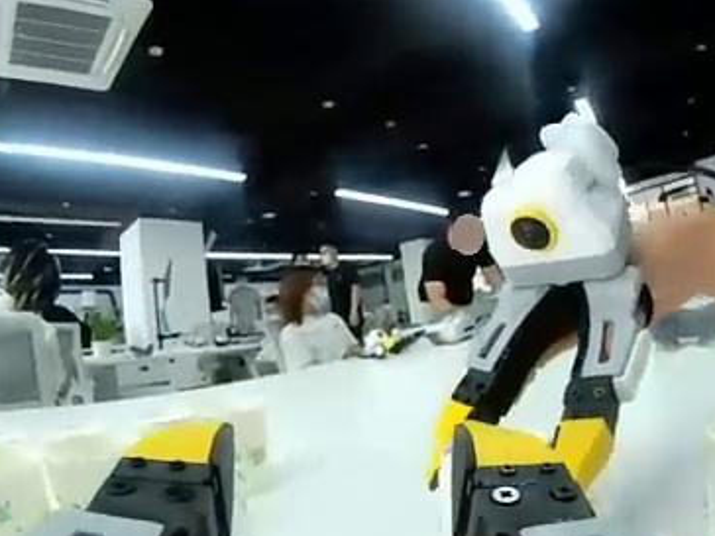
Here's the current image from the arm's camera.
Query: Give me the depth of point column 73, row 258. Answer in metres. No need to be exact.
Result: 5.26 m
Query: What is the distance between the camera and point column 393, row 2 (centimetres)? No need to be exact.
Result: 225 cm
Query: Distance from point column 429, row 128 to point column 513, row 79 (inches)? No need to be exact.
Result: 42 in
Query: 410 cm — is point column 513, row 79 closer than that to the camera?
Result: yes
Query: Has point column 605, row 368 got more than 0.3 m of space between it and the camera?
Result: no
